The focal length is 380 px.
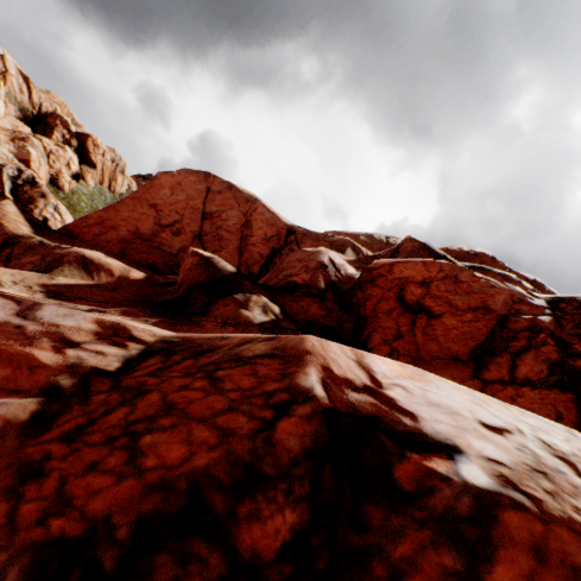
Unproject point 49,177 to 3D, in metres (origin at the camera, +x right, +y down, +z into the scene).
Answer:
(-28.22, -13.01, 44.96)

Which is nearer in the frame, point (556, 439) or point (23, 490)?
point (23, 490)

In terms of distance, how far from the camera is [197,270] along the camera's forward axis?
16.8 meters

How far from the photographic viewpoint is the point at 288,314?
16.0 m

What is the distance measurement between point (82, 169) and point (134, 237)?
34.2 meters

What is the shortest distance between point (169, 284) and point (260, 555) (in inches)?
644

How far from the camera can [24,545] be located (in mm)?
2966

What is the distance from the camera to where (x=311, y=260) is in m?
19.2

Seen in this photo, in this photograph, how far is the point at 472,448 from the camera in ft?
14.2

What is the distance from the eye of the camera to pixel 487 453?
4.34 meters

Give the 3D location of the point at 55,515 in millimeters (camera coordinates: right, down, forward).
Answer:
(-2142, 2043, 3216)

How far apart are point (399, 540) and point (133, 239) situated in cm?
2770

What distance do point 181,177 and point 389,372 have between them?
93.0ft

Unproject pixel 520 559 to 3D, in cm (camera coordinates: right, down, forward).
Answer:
(203, 237, 320)

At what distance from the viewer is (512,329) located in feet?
43.5

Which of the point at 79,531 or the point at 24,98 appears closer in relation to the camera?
the point at 79,531

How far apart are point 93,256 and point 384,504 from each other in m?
16.6

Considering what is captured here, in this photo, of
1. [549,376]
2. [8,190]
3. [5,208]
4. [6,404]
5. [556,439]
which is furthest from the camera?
[8,190]

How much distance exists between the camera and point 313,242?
25.5 meters

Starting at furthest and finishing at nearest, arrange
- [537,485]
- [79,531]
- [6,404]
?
[6,404]
[537,485]
[79,531]

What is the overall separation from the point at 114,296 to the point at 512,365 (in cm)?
1510

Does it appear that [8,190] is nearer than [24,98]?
Yes

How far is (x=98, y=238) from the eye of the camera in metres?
26.9
